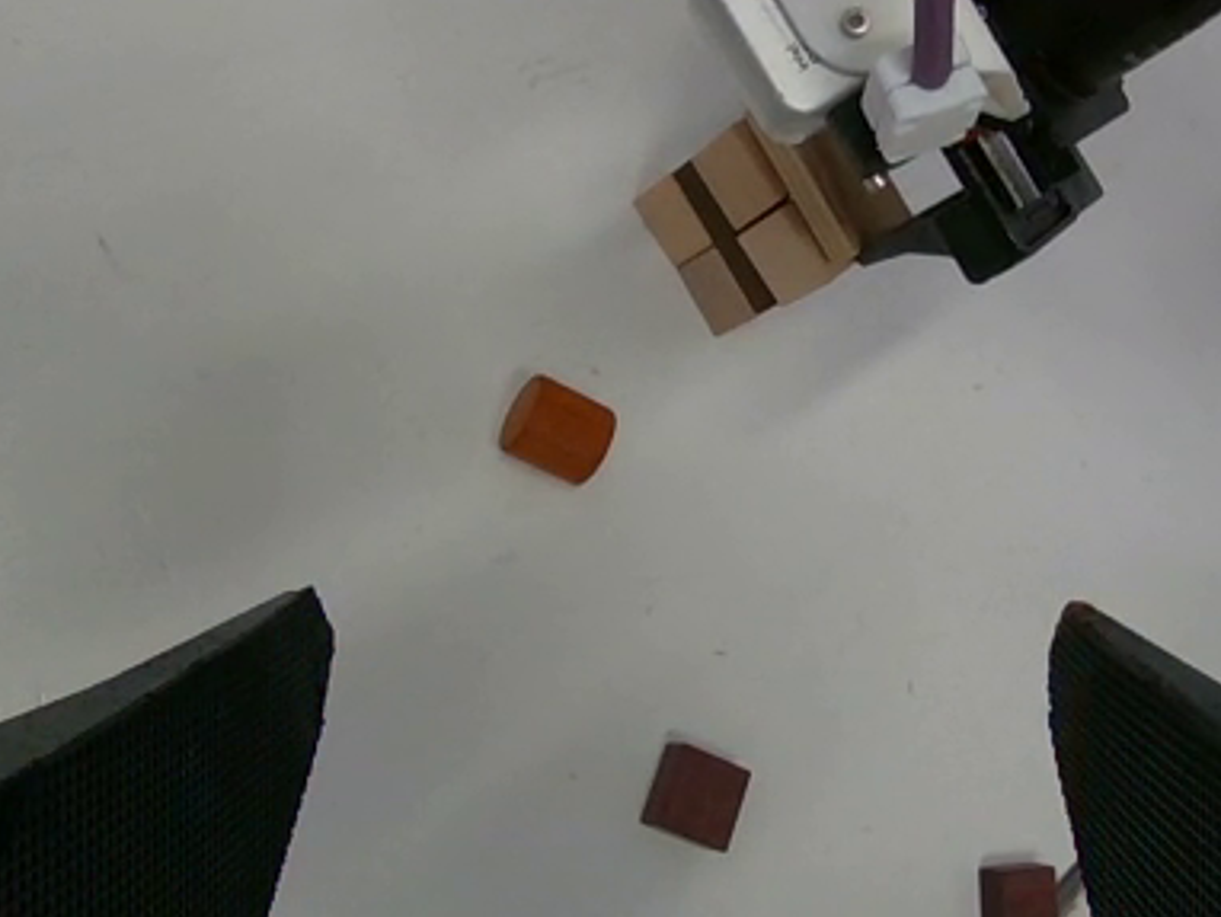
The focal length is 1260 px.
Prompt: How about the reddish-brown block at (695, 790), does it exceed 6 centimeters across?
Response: No

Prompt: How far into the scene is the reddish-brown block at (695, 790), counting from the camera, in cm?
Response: 43.7 centimeters

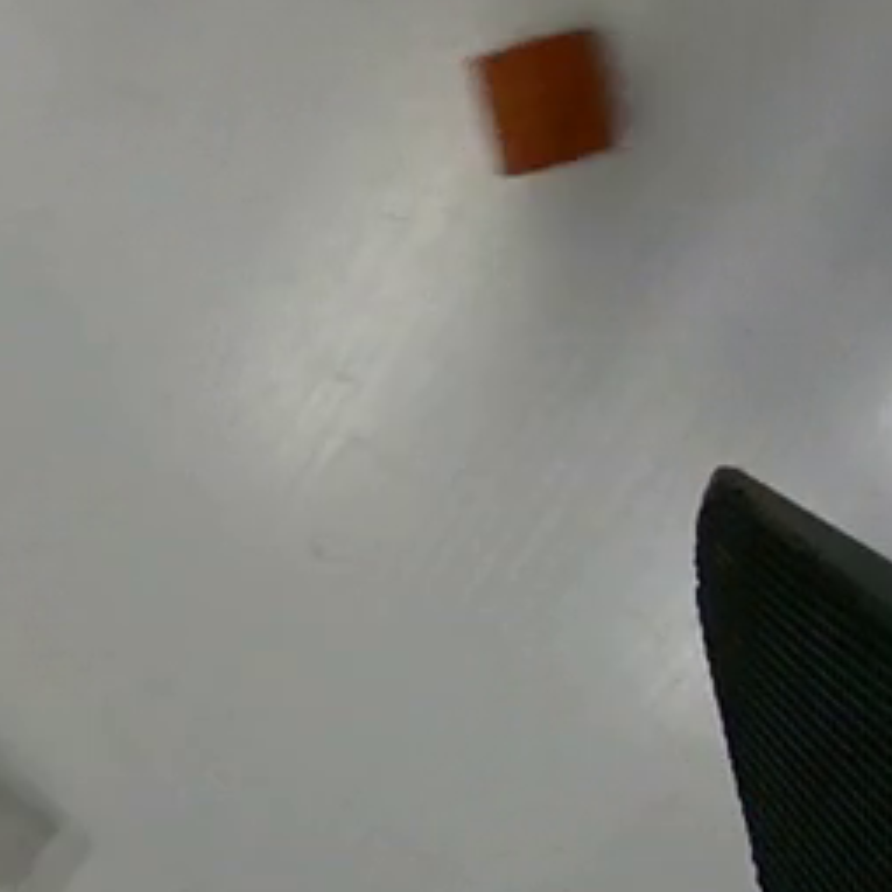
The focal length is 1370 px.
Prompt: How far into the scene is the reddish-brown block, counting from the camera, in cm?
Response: 32.7 centimeters

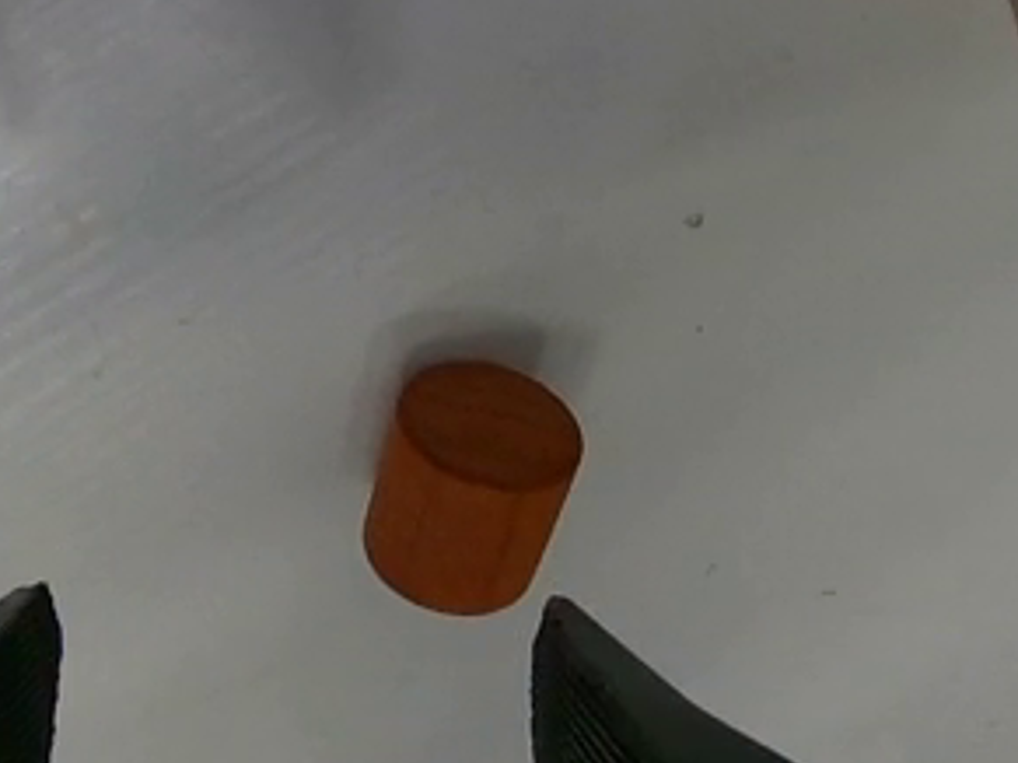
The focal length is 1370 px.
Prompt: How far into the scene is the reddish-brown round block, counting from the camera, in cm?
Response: 20.7 centimeters

